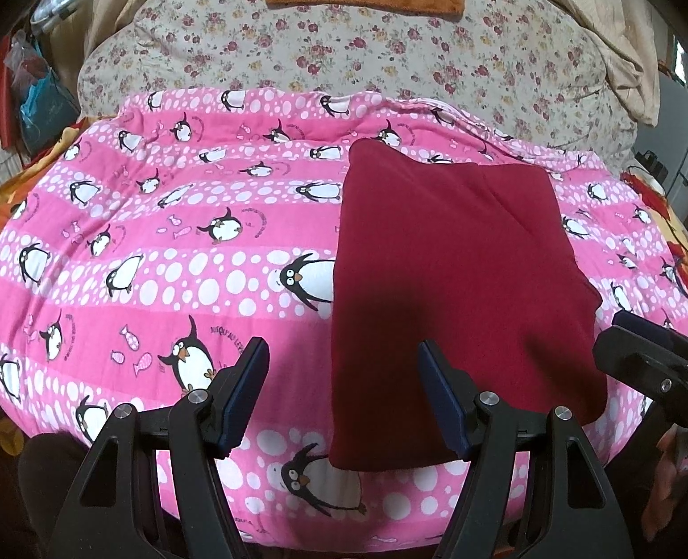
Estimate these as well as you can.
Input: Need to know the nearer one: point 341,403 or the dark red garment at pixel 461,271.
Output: Point 341,403 is in front.
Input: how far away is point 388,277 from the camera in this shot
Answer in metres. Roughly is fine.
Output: The camera is 0.15 metres from point 388,277.
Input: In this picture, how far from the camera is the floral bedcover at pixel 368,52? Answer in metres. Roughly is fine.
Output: Close to 0.38 metres.
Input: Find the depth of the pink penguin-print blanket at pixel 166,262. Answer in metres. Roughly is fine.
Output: Depth: 0.21 metres.
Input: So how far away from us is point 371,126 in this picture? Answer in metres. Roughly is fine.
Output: Somewhere near 0.42 metres.
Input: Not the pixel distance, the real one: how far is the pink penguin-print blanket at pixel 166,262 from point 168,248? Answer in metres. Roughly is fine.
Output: About 0.02 metres apart.
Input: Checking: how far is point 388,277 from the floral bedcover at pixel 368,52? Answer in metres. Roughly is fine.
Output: The distance is about 0.48 metres.
